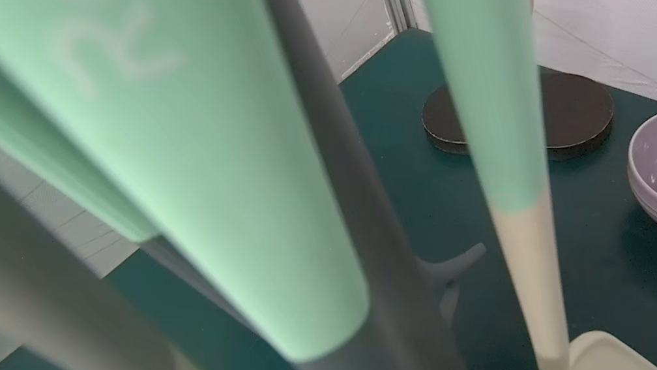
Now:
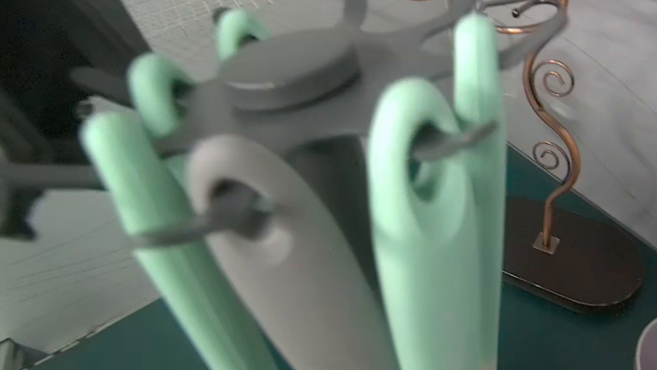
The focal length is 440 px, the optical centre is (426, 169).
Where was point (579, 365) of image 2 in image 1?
[571, 204]
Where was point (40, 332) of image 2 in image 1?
out of view
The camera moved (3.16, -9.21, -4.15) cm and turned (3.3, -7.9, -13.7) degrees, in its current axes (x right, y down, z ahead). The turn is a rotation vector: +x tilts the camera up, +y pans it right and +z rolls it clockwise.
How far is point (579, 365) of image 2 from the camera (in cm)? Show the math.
Match in image 1: (571, 204)
Lens distortion: small, but non-square pixels can throw off triangulation
Depth ~ 45.8 cm
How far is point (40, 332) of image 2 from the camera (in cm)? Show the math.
Match in image 1: out of view, so can't triangulate
Depth ~ 58.1 cm
